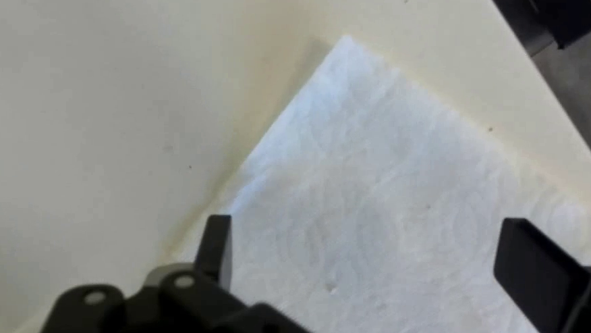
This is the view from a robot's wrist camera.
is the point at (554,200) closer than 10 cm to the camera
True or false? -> false
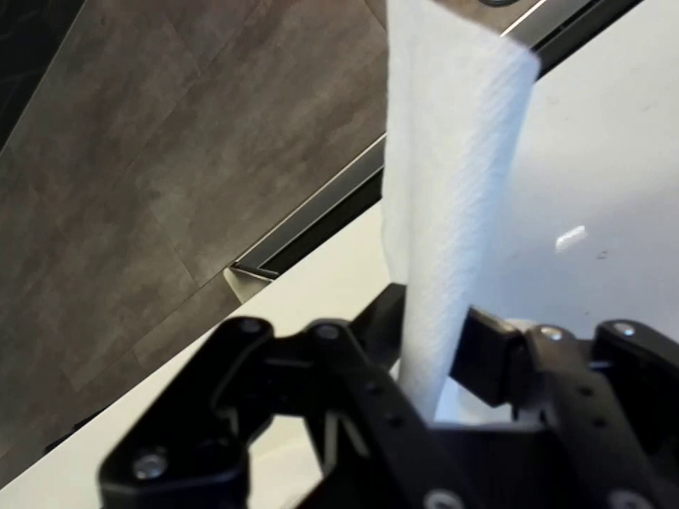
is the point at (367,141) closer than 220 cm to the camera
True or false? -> true
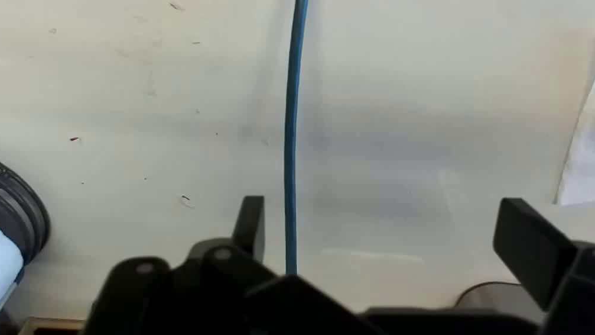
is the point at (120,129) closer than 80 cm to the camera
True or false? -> true
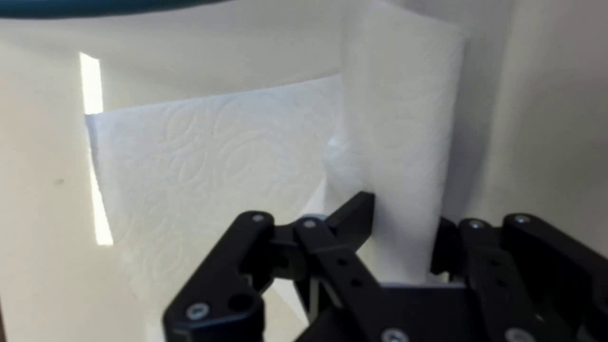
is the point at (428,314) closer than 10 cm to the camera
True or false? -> true
